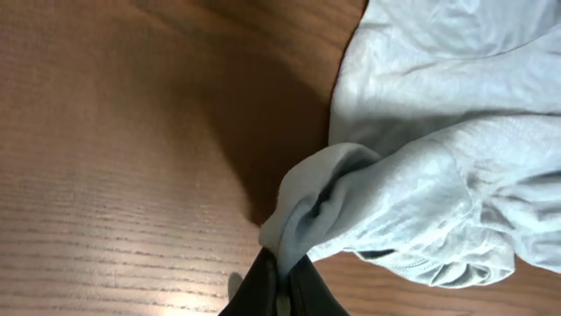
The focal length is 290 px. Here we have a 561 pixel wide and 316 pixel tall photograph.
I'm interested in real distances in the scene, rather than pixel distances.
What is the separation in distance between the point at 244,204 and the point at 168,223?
48mm

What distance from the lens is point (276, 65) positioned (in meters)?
0.193

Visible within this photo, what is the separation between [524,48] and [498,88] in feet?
0.153

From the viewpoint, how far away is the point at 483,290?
0.874ft

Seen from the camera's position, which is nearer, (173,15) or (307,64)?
(173,15)

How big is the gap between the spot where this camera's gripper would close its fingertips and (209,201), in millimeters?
99

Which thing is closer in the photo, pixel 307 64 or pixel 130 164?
pixel 130 164

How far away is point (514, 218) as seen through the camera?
0.805 ft

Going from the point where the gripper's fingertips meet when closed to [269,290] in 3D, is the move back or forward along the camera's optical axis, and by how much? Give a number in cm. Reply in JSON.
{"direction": "back", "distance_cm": 3.0}

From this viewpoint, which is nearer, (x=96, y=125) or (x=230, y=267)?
(x=96, y=125)

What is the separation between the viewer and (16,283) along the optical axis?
15.2cm

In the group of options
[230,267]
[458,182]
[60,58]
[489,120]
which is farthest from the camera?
[489,120]

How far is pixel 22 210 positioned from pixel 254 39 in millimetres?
165

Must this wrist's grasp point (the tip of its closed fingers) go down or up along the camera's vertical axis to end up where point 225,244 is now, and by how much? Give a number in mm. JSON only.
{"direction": "down", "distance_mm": 23}

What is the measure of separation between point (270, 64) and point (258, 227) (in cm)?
11.1

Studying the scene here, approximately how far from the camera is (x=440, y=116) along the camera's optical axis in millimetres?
232

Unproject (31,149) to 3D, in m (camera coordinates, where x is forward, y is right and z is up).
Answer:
(0.152, -0.135, 0.005)

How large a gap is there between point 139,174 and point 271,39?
0.396ft

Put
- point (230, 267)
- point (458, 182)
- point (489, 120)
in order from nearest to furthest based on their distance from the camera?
point (230, 267), point (458, 182), point (489, 120)

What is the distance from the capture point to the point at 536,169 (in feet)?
0.826

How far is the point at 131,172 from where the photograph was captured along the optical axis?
168 mm

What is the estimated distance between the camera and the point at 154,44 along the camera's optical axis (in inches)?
6.65

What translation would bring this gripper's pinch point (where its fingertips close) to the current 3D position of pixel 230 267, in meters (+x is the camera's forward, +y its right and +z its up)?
(0.094, -0.034, -0.039)

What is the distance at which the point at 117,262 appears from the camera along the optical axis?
0.167 m

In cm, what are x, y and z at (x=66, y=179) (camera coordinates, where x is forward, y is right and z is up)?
(15.7, -12.1, -1.2)

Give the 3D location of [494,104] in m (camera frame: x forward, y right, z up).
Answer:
(0.246, 0.185, 0.047)

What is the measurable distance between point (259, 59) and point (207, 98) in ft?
0.143
